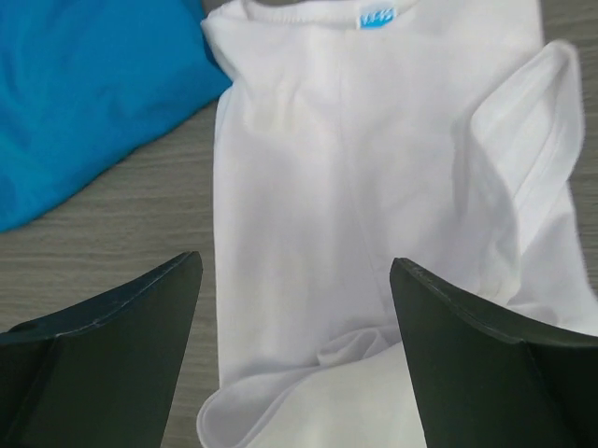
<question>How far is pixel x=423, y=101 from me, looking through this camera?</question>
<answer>0.214 metres</answer>
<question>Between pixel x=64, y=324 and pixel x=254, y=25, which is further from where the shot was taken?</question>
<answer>pixel x=254, y=25</answer>
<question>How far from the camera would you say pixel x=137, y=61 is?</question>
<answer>0.216 metres</answer>
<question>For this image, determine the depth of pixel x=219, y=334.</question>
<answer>0.226 metres</answer>
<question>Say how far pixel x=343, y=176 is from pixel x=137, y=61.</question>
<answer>0.141 metres</answer>
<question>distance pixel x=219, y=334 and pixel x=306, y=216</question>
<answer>0.091 metres</answer>
